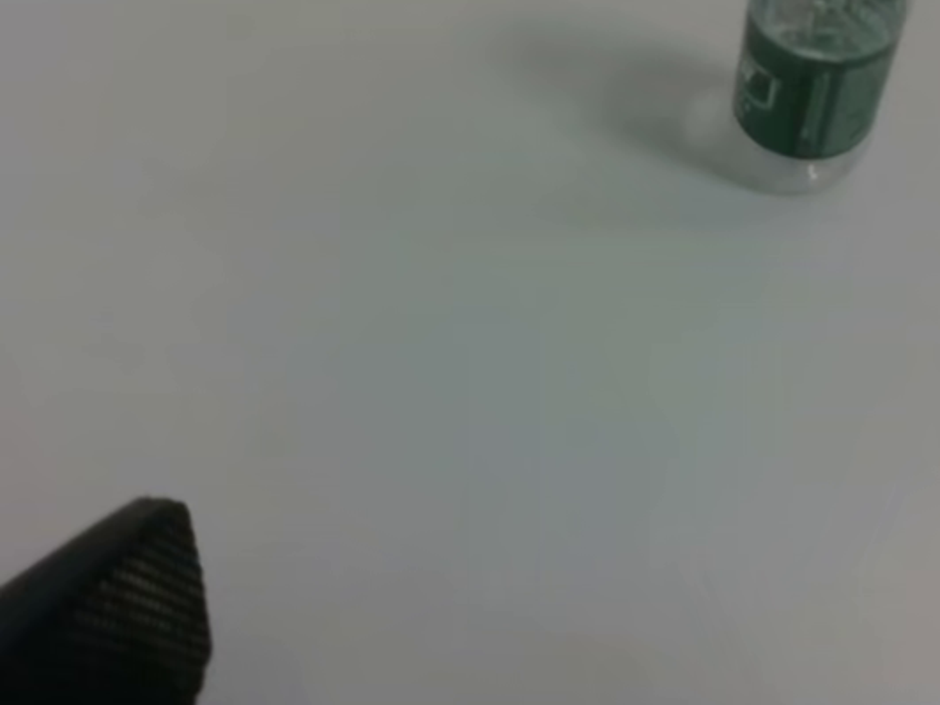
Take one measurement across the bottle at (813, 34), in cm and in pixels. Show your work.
Actual size ≈ 5.1 cm
Edge pixels: (746, 21), (894, 50)
Size in the image = sqrt((894 - 746)^2 + (50 - 21)^2) = 151 px
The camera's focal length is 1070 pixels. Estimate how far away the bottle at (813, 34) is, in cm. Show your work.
Distance from the camera = focal length * actual size / size in the image = 1070 * 5.1 / 151 = 36.1 cm
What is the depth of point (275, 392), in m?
0.36
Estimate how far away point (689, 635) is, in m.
0.32
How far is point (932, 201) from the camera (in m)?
0.42
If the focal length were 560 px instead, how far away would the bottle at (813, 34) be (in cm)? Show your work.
Distance from the camera = focal length * actual size / size in the image = 560 * 5.1 / 151 = 18.9 cm
